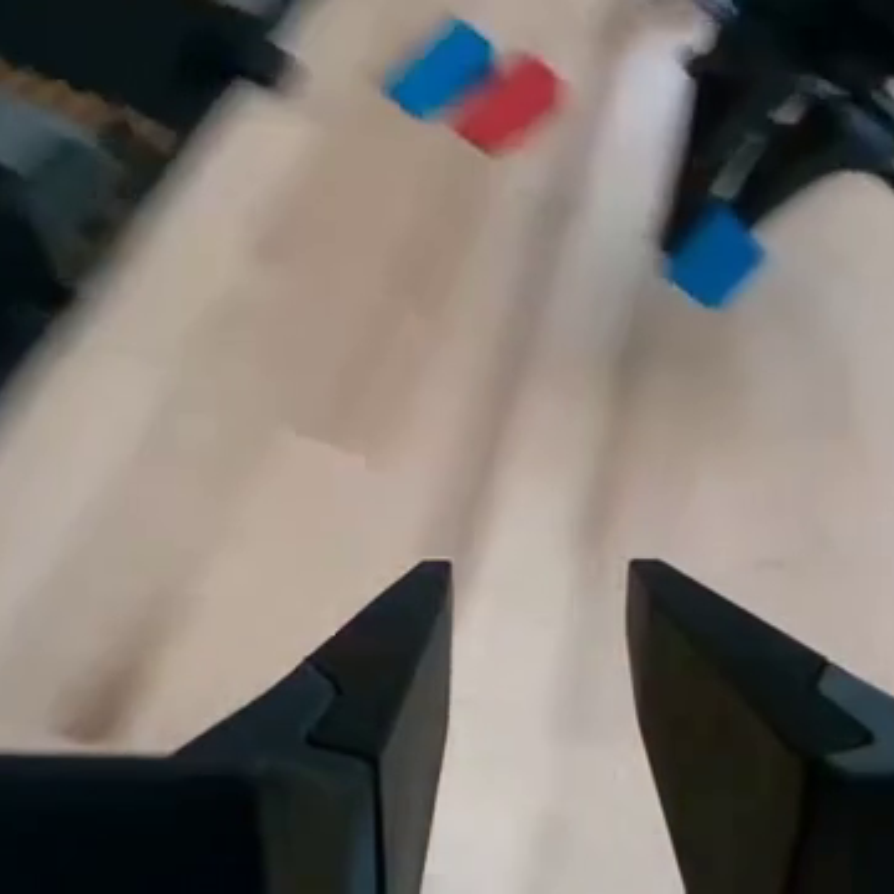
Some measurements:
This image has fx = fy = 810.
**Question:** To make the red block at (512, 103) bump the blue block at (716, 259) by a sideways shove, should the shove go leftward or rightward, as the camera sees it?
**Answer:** Rightward

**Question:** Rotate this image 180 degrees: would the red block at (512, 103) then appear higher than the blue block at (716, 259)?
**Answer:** No

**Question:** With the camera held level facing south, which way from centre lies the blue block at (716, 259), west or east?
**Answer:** West

